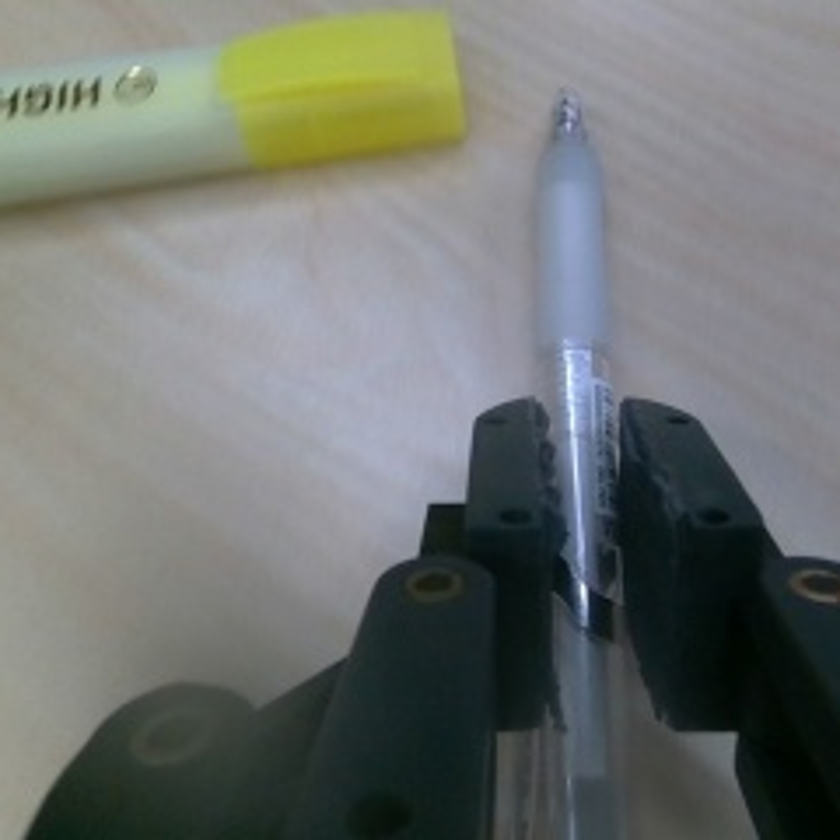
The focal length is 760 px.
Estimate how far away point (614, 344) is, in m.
0.115
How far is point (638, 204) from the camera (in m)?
0.136
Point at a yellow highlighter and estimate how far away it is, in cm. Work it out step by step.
Pixel: (327, 89)
Edges: (105, 60), (122, 182)
Apparent size = √((122 - 105)² + (182 - 60)²) = 123 px
True size ≈ 2.2 cm
Distance from the camera = focal length × true size / apparent size = 760 × 2.2 / 123 = 13.6 cm
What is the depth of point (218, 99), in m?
0.131
